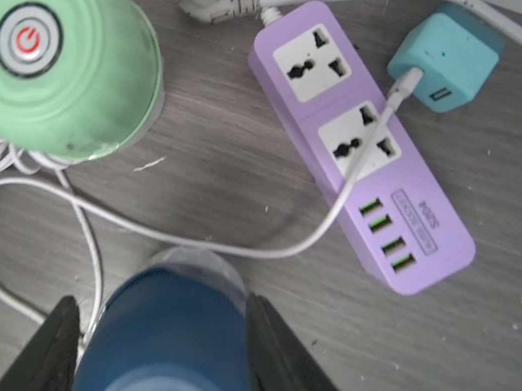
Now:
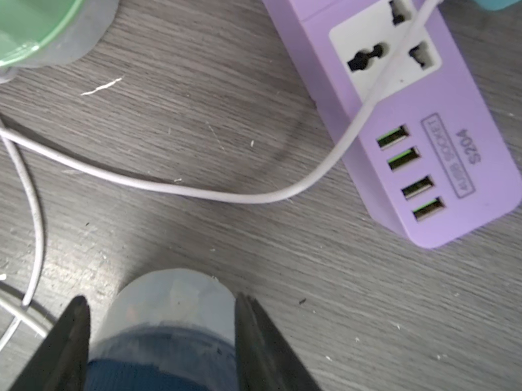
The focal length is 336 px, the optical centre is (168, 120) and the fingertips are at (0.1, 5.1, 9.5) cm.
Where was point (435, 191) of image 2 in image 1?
[407, 249]
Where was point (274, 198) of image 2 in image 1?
[285, 253]
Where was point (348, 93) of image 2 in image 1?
[334, 174]
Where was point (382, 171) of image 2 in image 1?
[364, 233]
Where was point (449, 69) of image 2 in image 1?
[408, 157]
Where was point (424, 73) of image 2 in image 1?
[389, 160]
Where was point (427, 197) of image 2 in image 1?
[402, 254]
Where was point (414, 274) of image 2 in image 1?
[405, 320]
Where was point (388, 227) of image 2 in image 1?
[378, 279]
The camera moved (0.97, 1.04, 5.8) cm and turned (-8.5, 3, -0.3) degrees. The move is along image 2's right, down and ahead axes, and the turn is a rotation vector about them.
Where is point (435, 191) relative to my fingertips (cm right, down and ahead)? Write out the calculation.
Same point in image 1: (407, 249)
Lens distortion: small
Corrected for the turn = (407, 249) rotated by (8.5, -3, 0.3) degrees = (371, 192)
Shift in x = 371 - 435 = -64 px
Pixels from centre = 371 - 168 = 203 px
Depth = (focal length × move right - pixels from centre × move ahead) / shift = (336 × 0.97 - 203 × 5.8) / (-64) = (325.92 - 1177.4) / (-64) = -851.48 / (-64) = 13.3 cm
Right of the camera ≈ 10.6 cm
Down from the camera ≈ 2.6 cm
Offset = (right, down, depth) - fingertips = (10.6, 2.6, 13.3) - (0.1, 5.1, 9.5) = (10.5, -2.5, 3.8) cm
Would the fingertips close on that exact spot? no
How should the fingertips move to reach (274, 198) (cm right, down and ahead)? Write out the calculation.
Same point in image 1: (285, 253)
Lens distortion: small, but non-square pixels can throw off triangulation
Estimated depth ≈ 16.6 cm
Right of the camera ≈ 5.2 cm
Down from the camera ≈ 3.6 cm
Offset = (right, down, depth) - fingertips = (5.2, 3.6, 16.6) - (0.1, 5.1, 9.5) = (5.1, -1.5, 7.1) cm
Would the fingertips close on that exact spot? no
